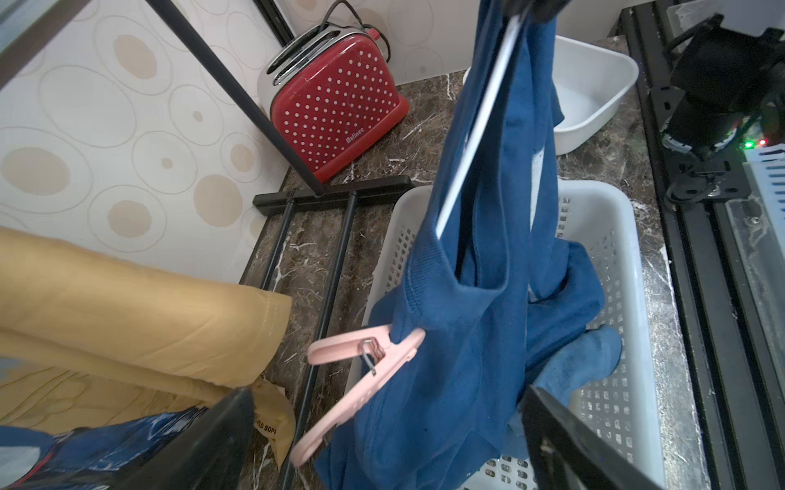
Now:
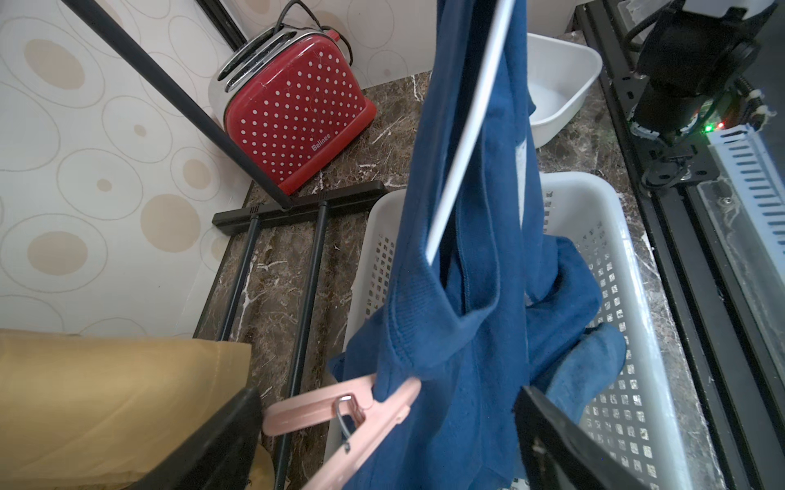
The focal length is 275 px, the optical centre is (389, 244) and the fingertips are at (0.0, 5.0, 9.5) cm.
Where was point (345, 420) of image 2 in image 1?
[368, 357]
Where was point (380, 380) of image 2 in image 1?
[395, 327]
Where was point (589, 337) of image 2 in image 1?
[586, 335]
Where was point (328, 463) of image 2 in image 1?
[359, 383]
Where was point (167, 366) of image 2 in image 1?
[231, 302]
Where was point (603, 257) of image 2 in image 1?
[611, 265]
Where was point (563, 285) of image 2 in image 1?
[568, 286]
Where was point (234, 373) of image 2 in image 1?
[278, 317]
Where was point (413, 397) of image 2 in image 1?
[419, 342]
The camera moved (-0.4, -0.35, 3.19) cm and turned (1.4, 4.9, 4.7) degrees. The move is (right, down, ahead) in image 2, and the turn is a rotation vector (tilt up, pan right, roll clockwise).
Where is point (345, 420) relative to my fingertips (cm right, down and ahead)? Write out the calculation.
Match in image 1: (368, 357)
Lens distortion: small
Without the rotation = (368, 357) rotated by (-1.4, -4.9, -4.7) degrees = (354, 368)
Disparity in y = 368 - 420 = -52 px
Pixels from centre = 368 - 244 = 124 px
Depth = (focal length * move down - pixels from centre * move ahead) / disparity = (275 * (-0.35) - 124 * 3.19) / (-52) = (-96.25 - 395.56) / (-52) = -491.81 / (-52) = 9.5 cm
Right of the camera: about -1.5 cm
Down from the camera: about 5.7 cm
Offset = (right, down, depth) - fingertips = (-1.5, 5.7, 9.5) - (0.0, 5.0, 9.5) = (-1.5, 0.7, 0.0) cm
Would closing now pinch that exact spot? yes
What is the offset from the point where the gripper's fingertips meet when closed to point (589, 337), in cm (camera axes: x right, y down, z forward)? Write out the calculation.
Match in image 1: (586, 335)
Lens distortion: small
Without the rotation = (586, 335) rotated by (-1.4, -4.9, -4.7) degrees = (560, 322)
Disparity in x = 560 - 589 = -29 px
Pixels from centre = 560 - 389 = 171 px
Depth = (focal length * move right - pixels from centre * move ahead) / disparity = (275 * (-0.4) - 171 * 3.19) / (-29) = (-110 - 545.49) / (-29) = -655.49 / (-29) = 22.6 cm
Right of the camera: about 16.5 cm
Down from the camera: about 7.2 cm
Offset = (right, down, depth) - fingertips = (16.5, 7.2, 22.6) - (0.0, 5.0, 9.5) = (16.5, 2.2, 13.1) cm
Would closing now pinch that exact spot? no
